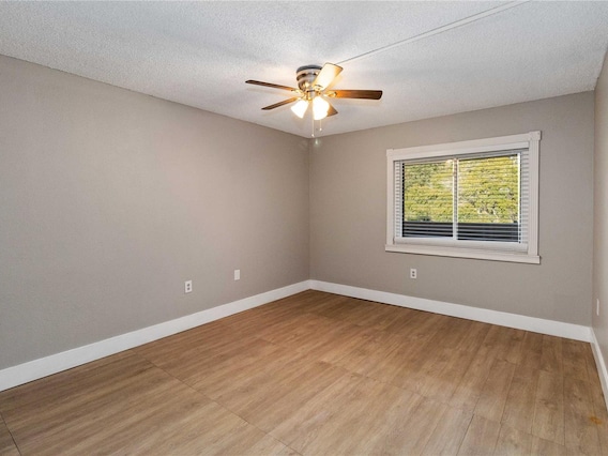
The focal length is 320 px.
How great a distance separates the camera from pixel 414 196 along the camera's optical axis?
13.5 feet

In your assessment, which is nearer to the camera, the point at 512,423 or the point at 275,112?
the point at 512,423

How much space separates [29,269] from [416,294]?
3843 mm

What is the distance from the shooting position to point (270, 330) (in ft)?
11.2

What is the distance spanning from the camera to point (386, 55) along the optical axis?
2.27m

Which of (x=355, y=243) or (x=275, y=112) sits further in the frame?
(x=355, y=243)

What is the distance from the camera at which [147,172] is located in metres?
3.16

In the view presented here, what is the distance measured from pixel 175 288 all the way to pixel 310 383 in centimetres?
181

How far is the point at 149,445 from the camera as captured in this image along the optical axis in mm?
1795

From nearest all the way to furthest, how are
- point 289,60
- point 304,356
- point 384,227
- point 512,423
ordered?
point 512,423, point 289,60, point 304,356, point 384,227

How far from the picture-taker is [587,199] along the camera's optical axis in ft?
9.55

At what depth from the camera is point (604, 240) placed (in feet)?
7.25

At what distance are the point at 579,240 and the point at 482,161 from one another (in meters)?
1.23

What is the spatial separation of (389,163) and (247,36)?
2.59 m

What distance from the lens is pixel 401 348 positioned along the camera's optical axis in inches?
115

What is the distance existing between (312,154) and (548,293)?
3.48 meters

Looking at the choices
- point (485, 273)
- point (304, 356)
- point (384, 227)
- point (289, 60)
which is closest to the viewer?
point (289, 60)

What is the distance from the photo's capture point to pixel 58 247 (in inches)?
104

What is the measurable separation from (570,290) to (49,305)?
4600mm

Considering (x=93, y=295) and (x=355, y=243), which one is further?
(x=355, y=243)

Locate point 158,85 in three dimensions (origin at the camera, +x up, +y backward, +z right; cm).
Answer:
(127, -290, -129)

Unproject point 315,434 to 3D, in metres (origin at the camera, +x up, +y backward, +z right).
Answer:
(-1.19, -1.84, 0.07)

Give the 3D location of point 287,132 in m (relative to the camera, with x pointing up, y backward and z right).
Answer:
(1.37, -4.60, -0.23)
